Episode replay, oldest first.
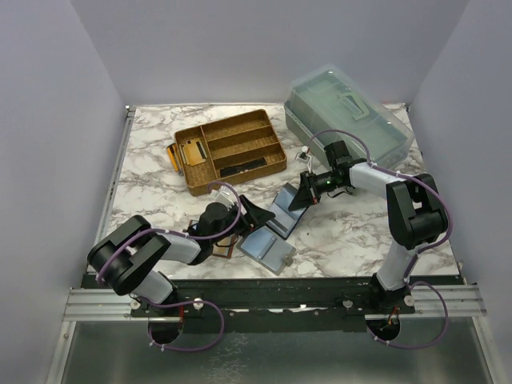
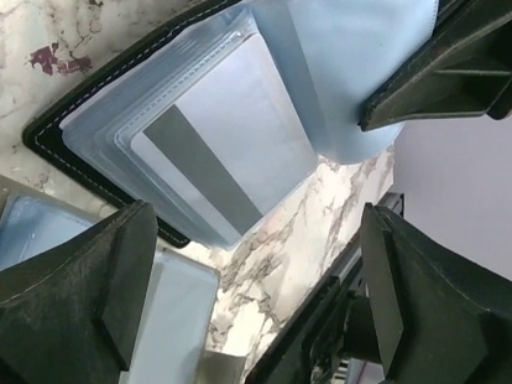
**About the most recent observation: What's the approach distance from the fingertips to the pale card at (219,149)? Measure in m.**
0.030

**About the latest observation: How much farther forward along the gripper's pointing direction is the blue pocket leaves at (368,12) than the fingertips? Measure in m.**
0.058

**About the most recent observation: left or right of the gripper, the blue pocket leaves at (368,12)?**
right

